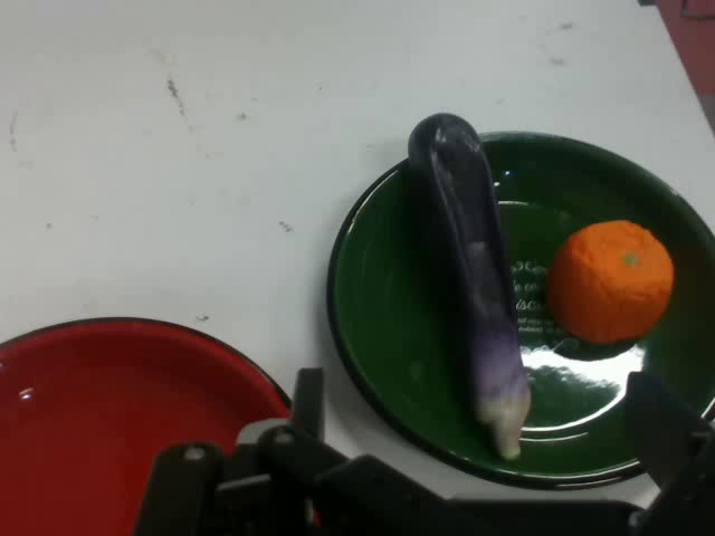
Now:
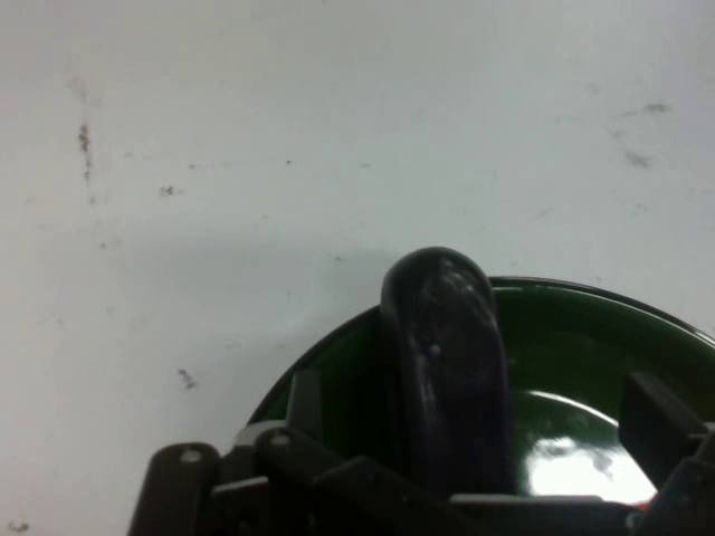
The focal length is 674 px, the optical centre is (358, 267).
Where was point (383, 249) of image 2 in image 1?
[397, 136]
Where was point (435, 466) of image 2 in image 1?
[458, 228]
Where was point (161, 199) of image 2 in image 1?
[238, 122]
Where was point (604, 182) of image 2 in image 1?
[537, 78]
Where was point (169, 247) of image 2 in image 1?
[251, 151]
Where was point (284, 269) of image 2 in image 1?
[333, 156]
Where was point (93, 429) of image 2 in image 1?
[232, 261]
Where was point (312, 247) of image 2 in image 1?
[348, 140]
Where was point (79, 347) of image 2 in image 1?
[209, 217]
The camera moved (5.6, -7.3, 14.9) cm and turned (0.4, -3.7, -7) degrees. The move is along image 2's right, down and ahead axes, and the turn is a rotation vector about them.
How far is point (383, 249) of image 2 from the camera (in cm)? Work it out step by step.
Match in image 1: (397, 136)
Lens distortion: small
Without the rotation = (397, 136) rotated by (-0.4, 3.7, 7) degrees = (456, 148)
Shift in y = 148 - 249 = -101 px
Pixels from centre = 148 - 267 = -119 px
Depth = (focal length * move down - pixels from centre * move ahead) / shift = (674 * (-7.3) - (-119) * 14.9) / (-101) = (-4920.2 - (-1773.1)) / (-101) = -3147.1 / (-101) = 31.2 cm
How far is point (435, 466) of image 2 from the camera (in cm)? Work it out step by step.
Match in image 1: (458, 228)
Lens distortion: small
Without the rotation = (458, 228) rotated by (-0.4, 3.7, 7) degrees = (507, 248)
Shift in y = 248 - 466 = -218 px
Pixels from centre = 248 - 267 = -19 px
Depth = (focal length * move down - pixels from centre * move ahead) / shift = (674 * (-7.3) - (-19) * 14.9) / (-218) = (-4920.2 - (-283.1)) / (-218) = -4637.1 / (-218) = 21.3 cm
